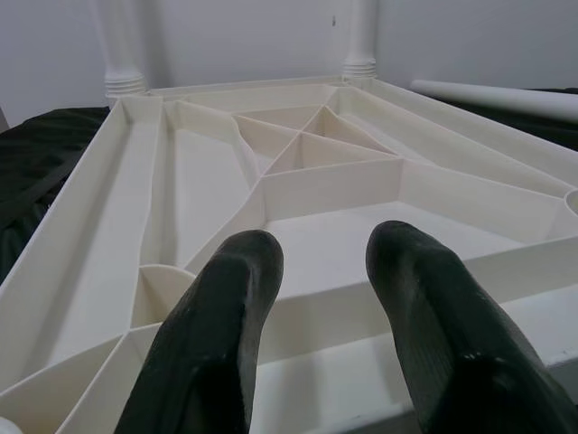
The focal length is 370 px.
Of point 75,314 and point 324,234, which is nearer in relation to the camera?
point 75,314

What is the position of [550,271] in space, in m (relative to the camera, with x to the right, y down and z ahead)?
(0.123, 0.026, 0.171)

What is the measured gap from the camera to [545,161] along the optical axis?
0.258 metres

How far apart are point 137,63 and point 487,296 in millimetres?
485

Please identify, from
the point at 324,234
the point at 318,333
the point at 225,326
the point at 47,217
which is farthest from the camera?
the point at 324,234

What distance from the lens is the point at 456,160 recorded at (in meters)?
0.292

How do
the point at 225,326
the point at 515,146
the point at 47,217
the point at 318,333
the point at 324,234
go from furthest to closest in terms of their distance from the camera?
the point at 515,146, the point at 324,234, the point at 47,217, the point at 318,333, the point at 225,326

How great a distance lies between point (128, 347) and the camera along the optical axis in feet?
0.384

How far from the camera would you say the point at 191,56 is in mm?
500

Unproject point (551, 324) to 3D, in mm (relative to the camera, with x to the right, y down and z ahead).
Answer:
(113, 47, 157)

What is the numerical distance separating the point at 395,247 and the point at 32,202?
0.285 m

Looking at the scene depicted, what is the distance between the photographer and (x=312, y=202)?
0.246 meters

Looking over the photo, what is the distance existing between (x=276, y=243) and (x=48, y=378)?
79 millimetres

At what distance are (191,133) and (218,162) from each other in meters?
0.096

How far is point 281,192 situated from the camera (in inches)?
9.35

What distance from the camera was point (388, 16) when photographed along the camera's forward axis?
19.50 inches

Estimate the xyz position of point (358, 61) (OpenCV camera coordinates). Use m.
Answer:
(0.091, -0.213, 0.497)

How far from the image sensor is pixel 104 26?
16.09 inches

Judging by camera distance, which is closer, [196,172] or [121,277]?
[121,277]

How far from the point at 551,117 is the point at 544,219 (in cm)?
28.0

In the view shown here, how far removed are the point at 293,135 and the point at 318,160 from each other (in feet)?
0.116

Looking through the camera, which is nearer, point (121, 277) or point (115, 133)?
point (121, 277)

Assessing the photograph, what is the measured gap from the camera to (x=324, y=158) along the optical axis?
0.954 feet
